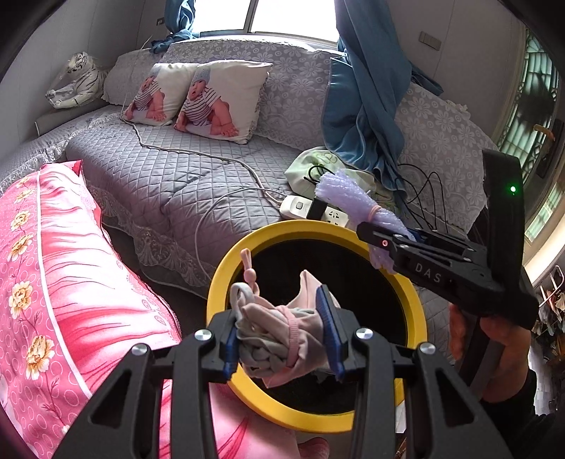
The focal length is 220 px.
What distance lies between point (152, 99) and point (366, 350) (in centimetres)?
119.7

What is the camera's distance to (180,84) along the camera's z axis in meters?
0.761

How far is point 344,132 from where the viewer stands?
2.179ft

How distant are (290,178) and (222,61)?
0.670 m

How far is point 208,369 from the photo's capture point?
6.3cm

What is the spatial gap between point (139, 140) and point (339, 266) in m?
0.841

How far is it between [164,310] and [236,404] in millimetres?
157

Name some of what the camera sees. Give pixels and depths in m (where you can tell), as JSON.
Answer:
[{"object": "yellow-rimmed black bin", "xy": [318, 230], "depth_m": 0.310}, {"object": "blue curtain", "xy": [364, 106], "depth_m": 0.599}, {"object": "toy tiger", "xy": [74, 85]}, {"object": "grey quilted sofa", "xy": [170, 177], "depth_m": 0.501}, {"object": "pink flowered pillow", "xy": [53, 282]}]

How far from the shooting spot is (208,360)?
0.068m

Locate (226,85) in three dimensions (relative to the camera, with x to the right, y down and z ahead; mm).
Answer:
(-222, -610, 679)

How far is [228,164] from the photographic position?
0.630 m

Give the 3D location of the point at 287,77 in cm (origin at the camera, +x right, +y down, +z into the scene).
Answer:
(2.2, -70.0, 74.0)

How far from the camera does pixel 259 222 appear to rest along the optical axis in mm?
443

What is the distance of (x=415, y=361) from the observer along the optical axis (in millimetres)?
62

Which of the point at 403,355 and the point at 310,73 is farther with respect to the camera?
the point at 310,73

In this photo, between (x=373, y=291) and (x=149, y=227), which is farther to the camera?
(x=149, y=227)

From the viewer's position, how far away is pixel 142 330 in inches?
6.92

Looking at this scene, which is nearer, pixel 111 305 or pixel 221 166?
pixel 111 305
